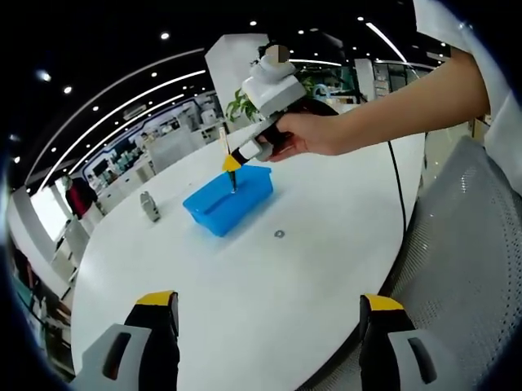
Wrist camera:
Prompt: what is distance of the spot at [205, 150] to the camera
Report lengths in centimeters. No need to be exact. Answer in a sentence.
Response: I'd estimate 91 centimeters.

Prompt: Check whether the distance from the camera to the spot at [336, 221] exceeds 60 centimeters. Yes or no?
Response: no

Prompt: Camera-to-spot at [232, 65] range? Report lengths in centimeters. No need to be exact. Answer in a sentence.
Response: Its depth is about 227 centimeters.

